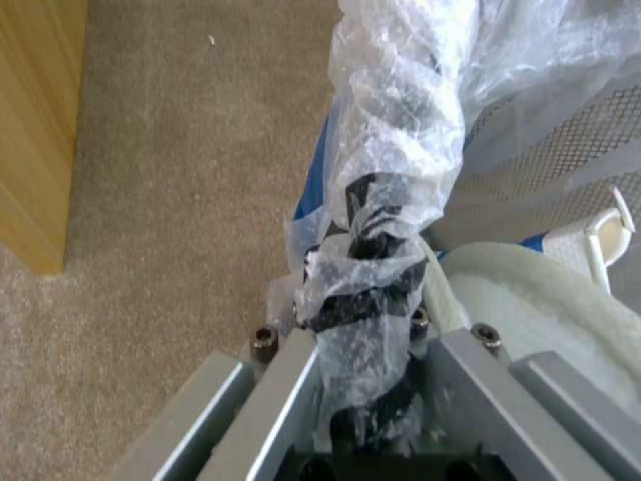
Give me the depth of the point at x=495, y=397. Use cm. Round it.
That's 7 cm.
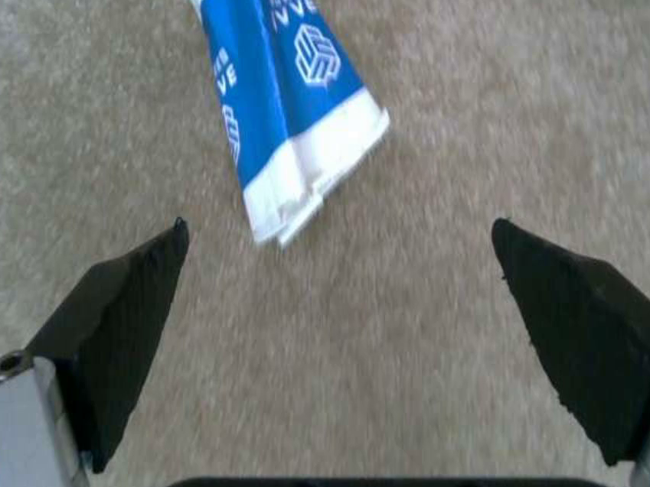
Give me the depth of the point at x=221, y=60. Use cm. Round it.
That's 18 cm.
